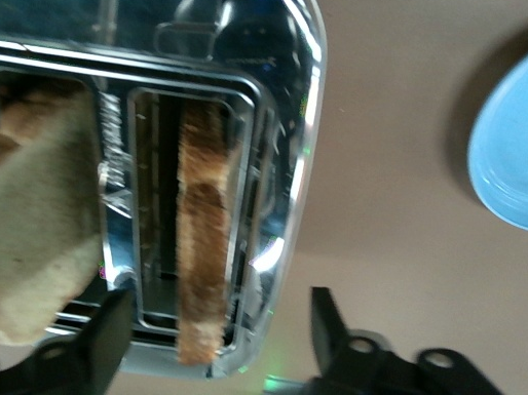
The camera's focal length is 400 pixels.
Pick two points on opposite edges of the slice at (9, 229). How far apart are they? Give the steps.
Physical size ≈ 9.7 cm
Edges: (4, 109), (15, 344)
Size in the image = √((15 − 4)² + (344 − 109)²) = 235 px
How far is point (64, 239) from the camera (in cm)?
17.8
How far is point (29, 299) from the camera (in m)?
0.17
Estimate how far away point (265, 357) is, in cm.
53.4
